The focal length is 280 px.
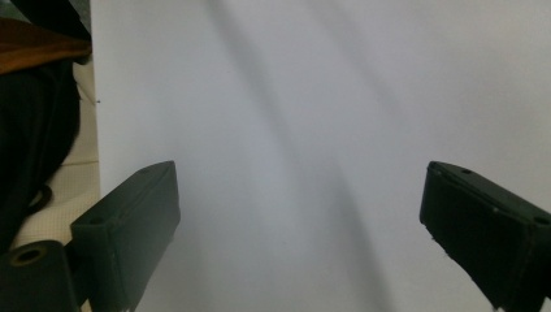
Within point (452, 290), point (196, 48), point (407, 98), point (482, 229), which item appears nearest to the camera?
point (482, 229)

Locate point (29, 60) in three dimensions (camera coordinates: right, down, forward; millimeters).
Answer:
(-253, -98, 289)

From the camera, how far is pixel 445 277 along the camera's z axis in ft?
0.475

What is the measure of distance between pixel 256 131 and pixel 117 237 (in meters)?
0.120

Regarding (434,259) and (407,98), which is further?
(407,98)

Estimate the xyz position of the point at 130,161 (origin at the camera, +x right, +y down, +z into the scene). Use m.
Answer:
(-0.090, 0.004, 0.176)

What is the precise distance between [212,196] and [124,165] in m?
0.061

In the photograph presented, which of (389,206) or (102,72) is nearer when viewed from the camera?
(389,206)

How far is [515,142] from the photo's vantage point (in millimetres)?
160

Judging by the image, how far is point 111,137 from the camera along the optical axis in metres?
0.181

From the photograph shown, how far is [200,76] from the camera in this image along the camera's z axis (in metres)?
0.189

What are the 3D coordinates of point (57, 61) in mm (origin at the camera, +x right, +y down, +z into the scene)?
(-238, -102, 307)

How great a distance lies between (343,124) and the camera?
172mm

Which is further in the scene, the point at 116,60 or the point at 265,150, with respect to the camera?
the point at 116,60

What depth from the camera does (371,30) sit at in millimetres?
187

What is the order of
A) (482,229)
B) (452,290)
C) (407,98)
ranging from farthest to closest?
(407,98), (452,290), (482,229)

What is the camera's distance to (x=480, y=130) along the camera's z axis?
0.163m

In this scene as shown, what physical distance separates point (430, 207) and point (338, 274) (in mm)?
77

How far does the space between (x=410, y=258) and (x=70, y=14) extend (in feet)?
1.752

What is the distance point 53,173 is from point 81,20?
329 mm

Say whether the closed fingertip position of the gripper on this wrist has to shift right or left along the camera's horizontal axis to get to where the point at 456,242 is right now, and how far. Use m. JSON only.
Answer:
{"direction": "right", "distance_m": 0.043}

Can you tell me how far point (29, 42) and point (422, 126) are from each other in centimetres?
43.8

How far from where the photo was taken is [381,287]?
14.6 centimetres

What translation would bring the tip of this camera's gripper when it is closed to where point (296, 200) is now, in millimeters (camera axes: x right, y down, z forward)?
(4, 20, 50)

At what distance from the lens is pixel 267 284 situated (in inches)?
5.97

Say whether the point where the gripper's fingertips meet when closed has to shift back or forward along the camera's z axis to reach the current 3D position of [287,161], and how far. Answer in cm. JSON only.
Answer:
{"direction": "forward", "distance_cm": 5.6}

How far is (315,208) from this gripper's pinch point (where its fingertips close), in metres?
0.055
